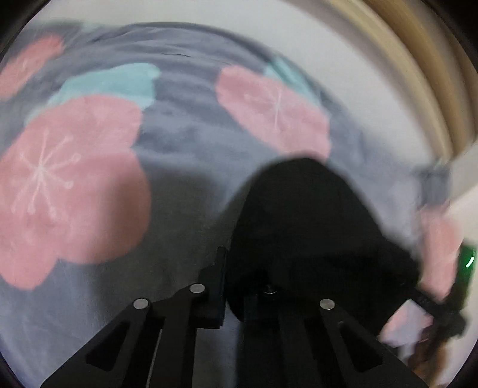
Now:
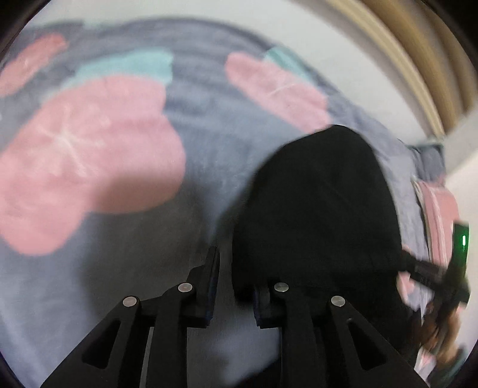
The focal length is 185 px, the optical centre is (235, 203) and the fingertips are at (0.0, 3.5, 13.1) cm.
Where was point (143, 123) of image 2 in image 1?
[111, 160]
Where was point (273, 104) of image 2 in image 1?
[265, 129]
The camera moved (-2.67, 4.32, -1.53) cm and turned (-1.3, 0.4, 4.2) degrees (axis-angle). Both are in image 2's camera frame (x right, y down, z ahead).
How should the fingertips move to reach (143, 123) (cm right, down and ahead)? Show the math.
In image 1: (111, 160)
Lens distortion: too large to triangulate
Depth ≈ 14.9 cm
Right of the camera ≈ -8.9 cm
Down from the camera ≈ -7.7 cm
From the fingertips = (right, down, depth) - fingertips = (-8.9, -7.7, 14.9) - (0.0, 3.5, 13.1) = (-8.9, -11.2, 1.8) cm
Between the fingers? no
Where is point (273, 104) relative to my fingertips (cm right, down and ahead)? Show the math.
In image 1: (265, 129)
Lens distortion: too large to triangulate
Depth ≈ 24.7 cm
Right of the camera ≈ 5.7 cm
Down from the camera ≈ -15.1 cm
From the fingertips = (right, down, depth) - fingertips = (5.7, -15.1, 24.7) - (0.0, 3.5, 13.1) = (5.7, -18.6, 11.6) cm
Between the fingers? no
